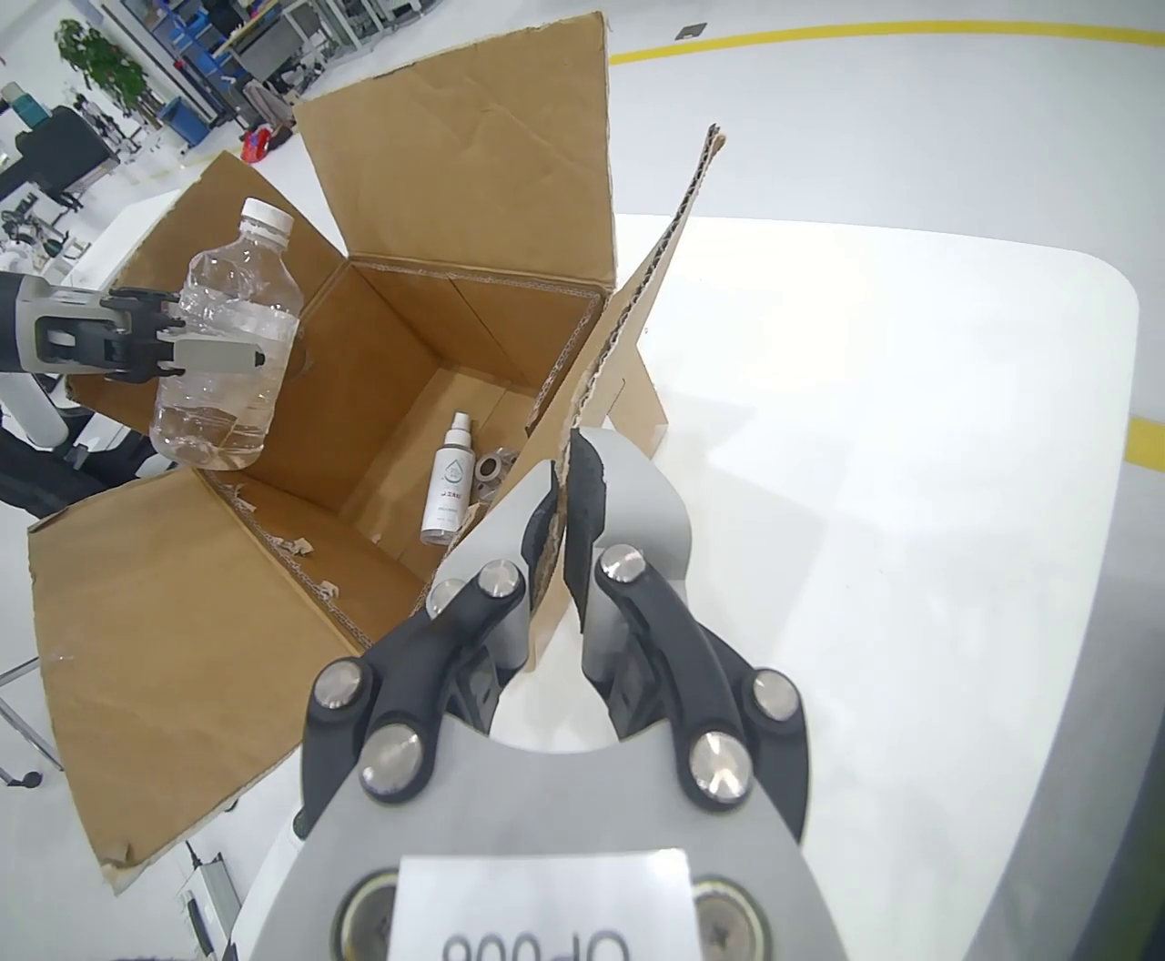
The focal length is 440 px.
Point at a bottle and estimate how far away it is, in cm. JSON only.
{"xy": [212, 421], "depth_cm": 29.5}
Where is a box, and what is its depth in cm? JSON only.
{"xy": [414, 351], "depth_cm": 47.9}
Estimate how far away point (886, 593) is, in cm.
27.1
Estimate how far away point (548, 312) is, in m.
0.29
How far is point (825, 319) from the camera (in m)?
0.36
